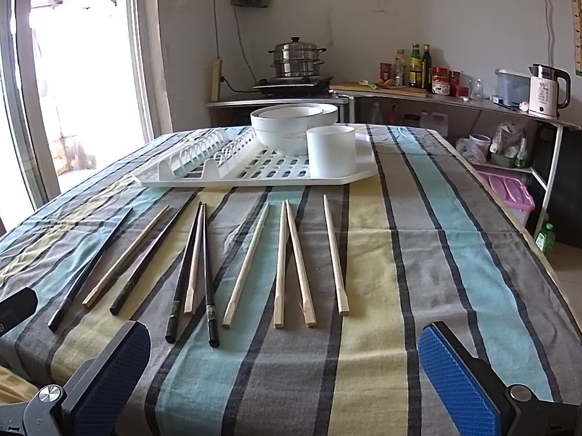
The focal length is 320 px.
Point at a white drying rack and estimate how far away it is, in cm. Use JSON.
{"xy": [242, 160], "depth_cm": 53.7}
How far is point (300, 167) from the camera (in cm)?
48.4
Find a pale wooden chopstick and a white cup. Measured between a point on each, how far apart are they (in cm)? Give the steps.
Pale wooden chopstick: at (259, 226), depth ≈ 33.9 cm
White cup: at (331, 146), depth ≈ 40.4 cm
Gap in the image plane ≈ 13.8 cm
Depth gap = 40.4 - 33.9 = 6.5 cm
Distance = √(gap in the image plane² + depth gap²) = √(13.8² + 6.5²) = 15.3 cm
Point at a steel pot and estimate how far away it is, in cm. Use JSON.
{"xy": [294, 50], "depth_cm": 141.6}
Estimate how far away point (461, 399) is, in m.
0.074
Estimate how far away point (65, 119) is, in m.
2.765
